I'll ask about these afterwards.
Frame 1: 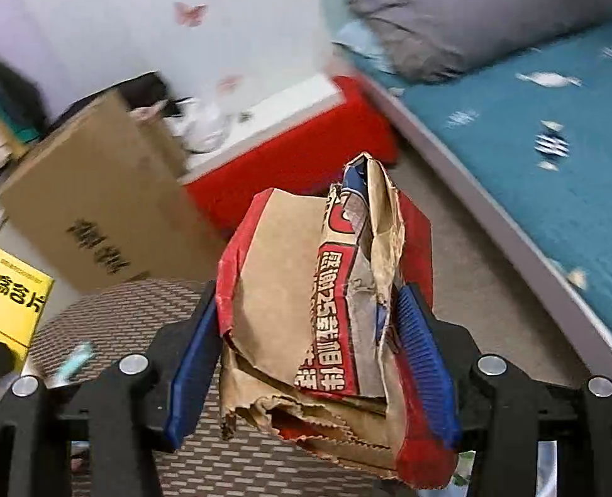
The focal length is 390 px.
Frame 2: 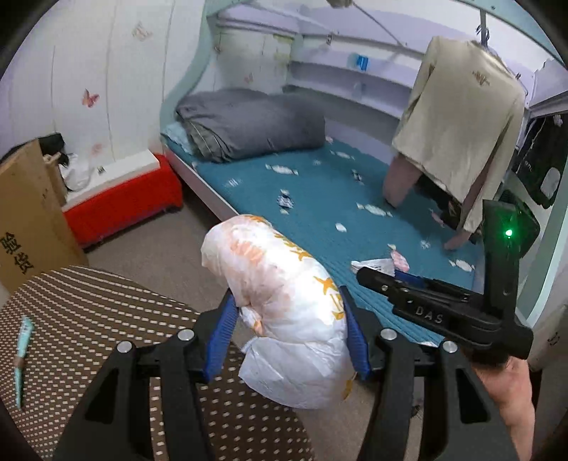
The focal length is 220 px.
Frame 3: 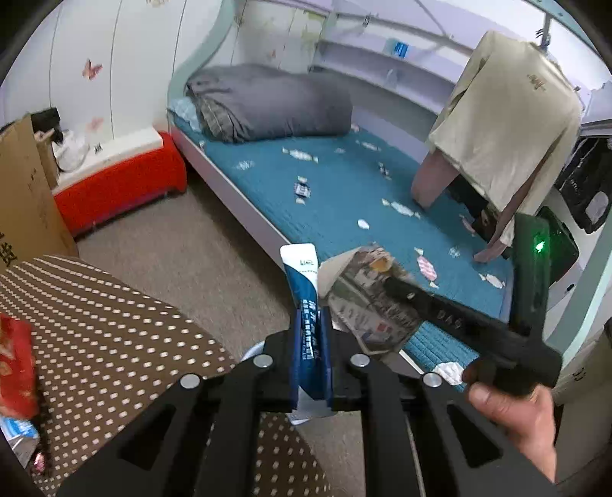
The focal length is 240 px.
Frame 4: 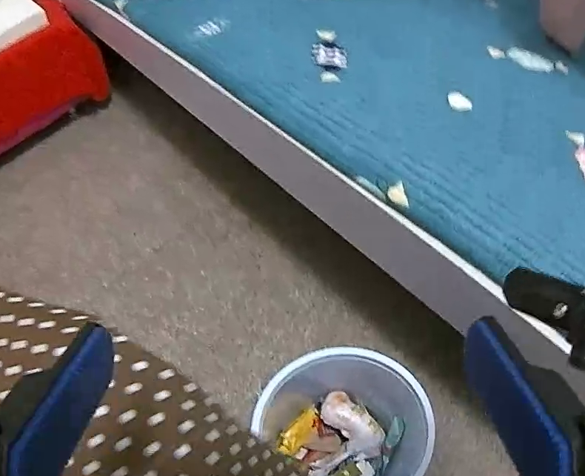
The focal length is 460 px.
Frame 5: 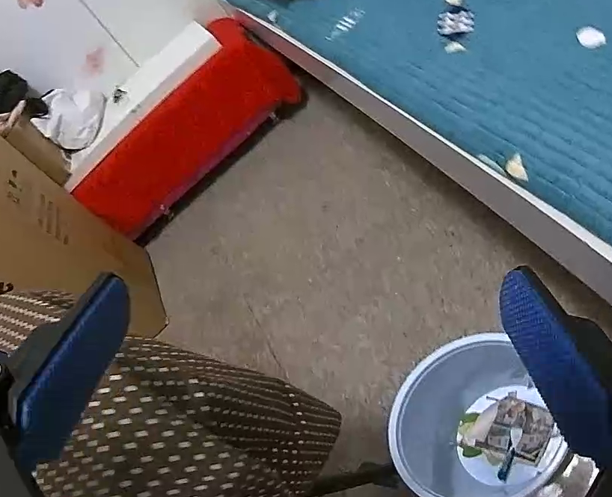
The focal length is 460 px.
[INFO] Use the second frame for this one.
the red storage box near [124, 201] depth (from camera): 1.014 m.
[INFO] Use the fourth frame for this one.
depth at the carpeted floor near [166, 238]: 1.067 m.
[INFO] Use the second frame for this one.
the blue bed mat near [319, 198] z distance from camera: 0.940 m.
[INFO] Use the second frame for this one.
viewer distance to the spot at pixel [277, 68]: 1.505 m.
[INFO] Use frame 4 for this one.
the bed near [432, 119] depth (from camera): 0.668 m.
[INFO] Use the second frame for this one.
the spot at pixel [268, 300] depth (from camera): 0.108 m.
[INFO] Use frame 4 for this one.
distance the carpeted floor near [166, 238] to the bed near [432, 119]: 0.682 m.
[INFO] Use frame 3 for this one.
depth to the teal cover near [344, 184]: 0.921 m.
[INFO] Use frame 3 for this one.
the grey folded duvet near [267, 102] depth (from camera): 0.912 m.
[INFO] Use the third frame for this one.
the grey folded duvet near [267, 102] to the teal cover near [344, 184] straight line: 0.532 m.
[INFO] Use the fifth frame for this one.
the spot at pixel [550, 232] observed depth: 0.511 m.
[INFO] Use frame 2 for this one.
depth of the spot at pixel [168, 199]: 1.255 m.
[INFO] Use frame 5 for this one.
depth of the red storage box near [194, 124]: 1.377 m.
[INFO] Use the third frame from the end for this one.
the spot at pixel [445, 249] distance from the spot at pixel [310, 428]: 0.842 m.
